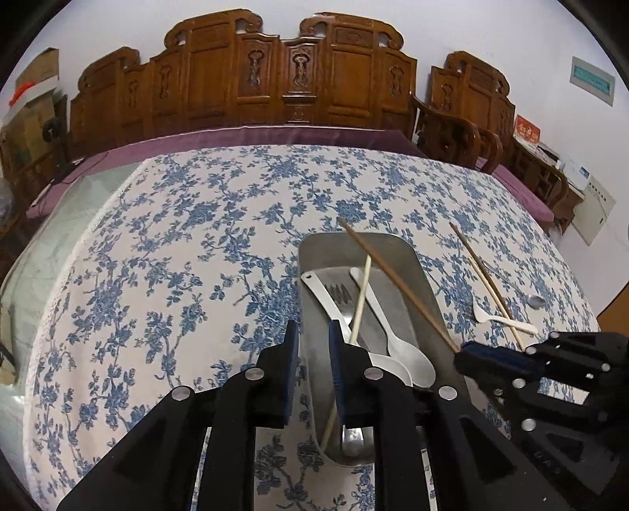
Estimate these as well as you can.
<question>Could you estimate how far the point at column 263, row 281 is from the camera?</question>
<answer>The point at column 263, row 281 sits about 26.5 centimetres away.</answer>
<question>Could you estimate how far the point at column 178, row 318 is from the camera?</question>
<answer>The point at column 178, row 318 sits about 22.3 centimetres away.</answer>
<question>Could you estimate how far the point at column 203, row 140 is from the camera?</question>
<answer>The point at column 203, row 140 sits about 84.6 centimetres away.</answer>
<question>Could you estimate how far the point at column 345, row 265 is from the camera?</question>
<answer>The point at column 345, row 265 sits about 27.9 centimetres away.</answer>
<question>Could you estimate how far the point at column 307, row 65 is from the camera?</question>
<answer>The point at column 307, row 65 sits about 85.8 centimetres away.</answer>
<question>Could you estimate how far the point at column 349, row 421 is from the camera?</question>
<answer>The point at column 349, row 421 sits about 6.7 centimetres away.</answer>
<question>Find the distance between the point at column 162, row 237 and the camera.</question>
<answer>Estimated at 29.8 centimetres.</answer>
